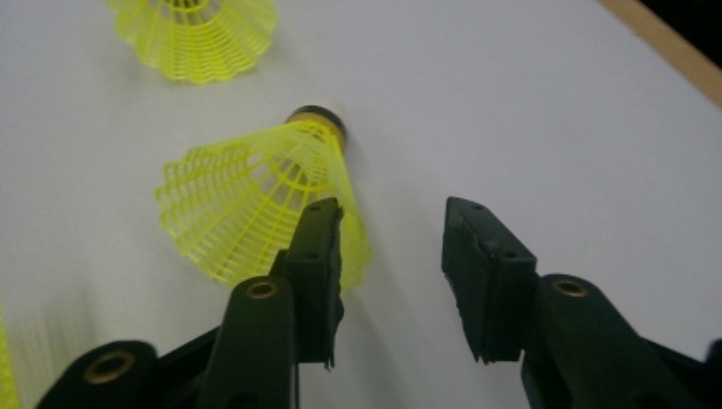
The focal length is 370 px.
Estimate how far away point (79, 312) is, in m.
0.118
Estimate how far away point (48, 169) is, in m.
0.139
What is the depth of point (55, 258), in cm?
12.4
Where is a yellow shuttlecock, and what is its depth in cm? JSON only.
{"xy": [201, 38], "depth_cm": 17.6}
